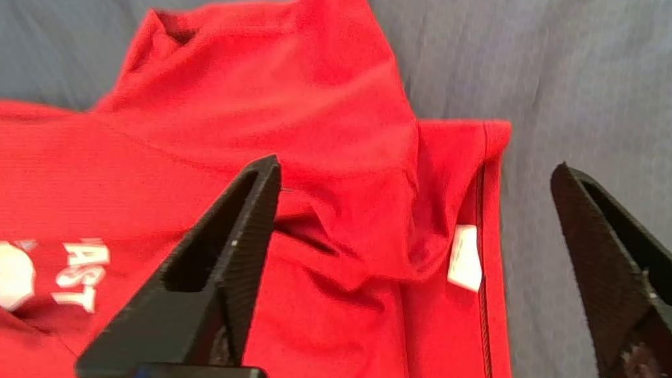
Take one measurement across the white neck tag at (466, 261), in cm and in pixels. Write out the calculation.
Real span: about 3.0 cm
Edges: (463, 288), (472, 225)
Span in the image = sqrt((472 - 463)^2 + (288 - 225)^2) = 64 px
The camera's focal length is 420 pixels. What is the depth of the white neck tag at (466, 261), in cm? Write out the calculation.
Distance = focal length * real span / span in the image = 420 * 3.0 / 64 = 19.7 cm
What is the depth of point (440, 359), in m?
0.20
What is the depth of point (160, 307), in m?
0.07
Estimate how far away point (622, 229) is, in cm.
9.0
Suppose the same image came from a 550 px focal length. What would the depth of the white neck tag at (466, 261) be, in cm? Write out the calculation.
Distance = focal length * real span / span in the image = 550 * 3.0 / 64 = 25.8 cm
